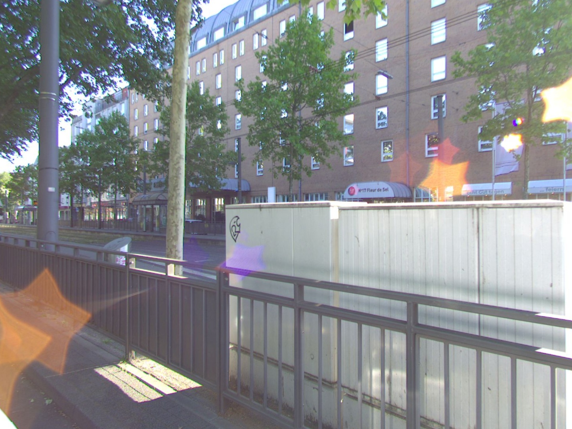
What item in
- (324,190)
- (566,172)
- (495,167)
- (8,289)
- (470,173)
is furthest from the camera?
(324,190)

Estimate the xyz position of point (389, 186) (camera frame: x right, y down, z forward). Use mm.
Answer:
(7591, -2025, 28792)

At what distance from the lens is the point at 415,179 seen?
1190 inches

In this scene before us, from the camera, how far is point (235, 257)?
15.5 metres

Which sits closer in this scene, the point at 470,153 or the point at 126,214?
the point at 470,153

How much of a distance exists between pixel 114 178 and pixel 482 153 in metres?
31.2

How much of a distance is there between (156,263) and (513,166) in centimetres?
1913

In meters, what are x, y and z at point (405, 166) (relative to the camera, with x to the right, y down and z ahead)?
(9.43, -3.65, 30.83)

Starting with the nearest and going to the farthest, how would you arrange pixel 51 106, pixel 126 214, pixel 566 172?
1. pixel 51 106
2. pixel 566 172
3. pixel 126 214

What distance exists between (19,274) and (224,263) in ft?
25.0

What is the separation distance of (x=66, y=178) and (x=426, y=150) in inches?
1561

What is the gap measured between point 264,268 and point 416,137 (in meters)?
22.1

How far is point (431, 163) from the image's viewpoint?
29363mm

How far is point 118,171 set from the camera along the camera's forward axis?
40.0m

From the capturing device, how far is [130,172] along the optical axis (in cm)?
4261

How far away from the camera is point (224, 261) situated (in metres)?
14.5

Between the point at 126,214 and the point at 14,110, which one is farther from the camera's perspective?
the point at 126,214

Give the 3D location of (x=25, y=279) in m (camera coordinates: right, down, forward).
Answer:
(-4.01, 0.97, 6.20)

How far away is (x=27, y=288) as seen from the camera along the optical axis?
6107 mm

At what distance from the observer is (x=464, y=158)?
90.5ft

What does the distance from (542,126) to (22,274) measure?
12.9m

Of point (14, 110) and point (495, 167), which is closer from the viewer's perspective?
point (14, 110)

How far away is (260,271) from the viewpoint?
11.5 meters
